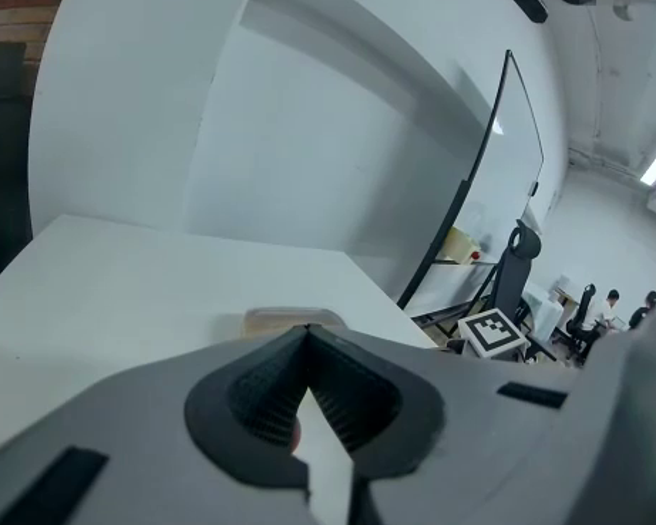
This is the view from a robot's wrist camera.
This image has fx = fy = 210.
**Question:** closest to cam between the container located at (291, 319) and the spot at (403, 337)?
**Answer:** the container located at (291, 319)

**Question:** Checking: how far is the spot at (419, 320) from my camera right now? Roughly is fine.
**Answer:** 1920 millimetres

**Question:** Find the depth of the spot at (180, 246). Roughly is fine.
**Answer:** 385 millimetres

**Question:** Who is nearer to the camera, the spot at (347, 234) or the spot at (185, 350)?
**Answer:** the spot at (185, 350)

**Question:** What's the straight distance from the spot at (347, 234) over to the container located at (291, 319)? Roughly is fine.
**Answer:** 690 millimetres

**Question:** I need to know: is the spot at (441, 155) nearer the camera than the spot at (320, 145) is?
**Answer:** nope

